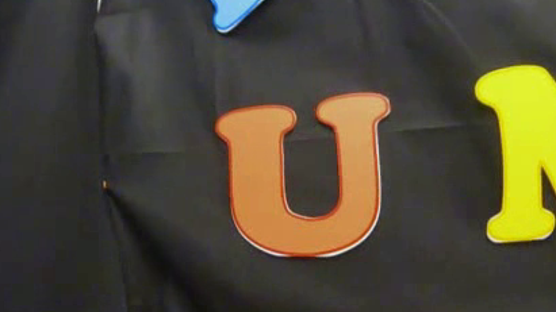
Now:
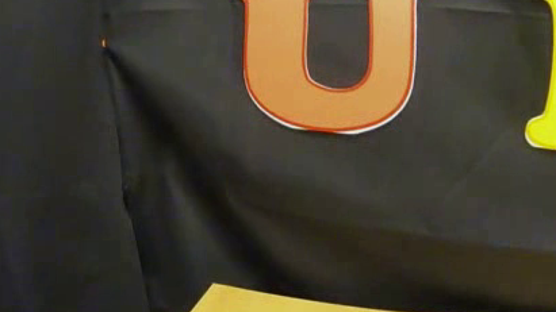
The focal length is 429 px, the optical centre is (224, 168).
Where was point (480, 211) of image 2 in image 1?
[457, 306]
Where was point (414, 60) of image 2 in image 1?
[379, 183]
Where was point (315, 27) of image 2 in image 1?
[291, 162]
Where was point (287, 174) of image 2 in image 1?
[277, 294]
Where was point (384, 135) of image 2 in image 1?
[360, 253]
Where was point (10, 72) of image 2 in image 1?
[20, 206]
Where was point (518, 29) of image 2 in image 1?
[470, 137]
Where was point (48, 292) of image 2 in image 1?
out of view
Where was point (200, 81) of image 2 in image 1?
[193, 215]
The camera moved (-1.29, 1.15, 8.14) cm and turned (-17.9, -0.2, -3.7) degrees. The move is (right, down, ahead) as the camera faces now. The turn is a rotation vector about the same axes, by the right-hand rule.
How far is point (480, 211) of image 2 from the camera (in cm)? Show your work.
Match in image 1: (457, 306)
Lens distortion: too large to triangulate
Estimated depth: about 53.6 cm
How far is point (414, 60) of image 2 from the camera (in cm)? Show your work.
Match in image 1: (379, 183)
Lens distortion: too large to triangulate
Estimated depth: about 53.4 cm
